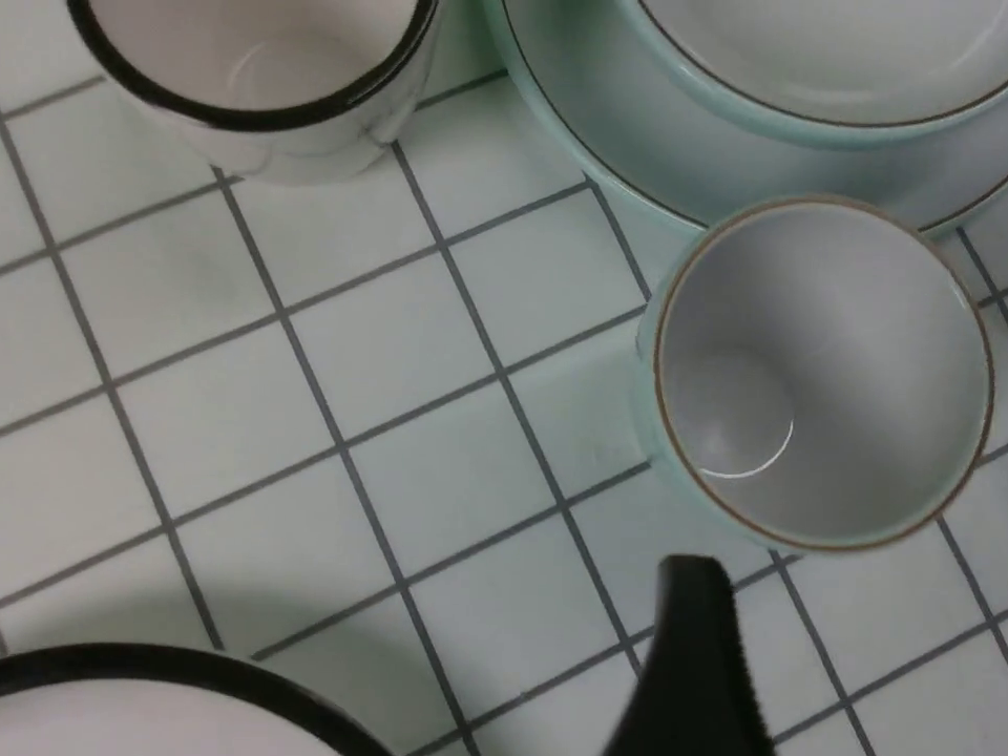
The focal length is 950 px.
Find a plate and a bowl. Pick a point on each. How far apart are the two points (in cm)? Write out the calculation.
Plate: at (667, 153), depth ≈ 26.5 cm
Bowl: at (812, 397), depth ≈ 26.0 cm
Difference in the image plane ≈ 7.8 cm
Depth difference = 26.5 - 26.0 = 0.5 cm
Distance = sqrt(difference in the image plane^2 + depth difference^2) = sqrt(7.8^2 + 0.5^2) = 7.8 cm
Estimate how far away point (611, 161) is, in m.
0.26
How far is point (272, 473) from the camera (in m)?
0.25
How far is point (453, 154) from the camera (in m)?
0.27
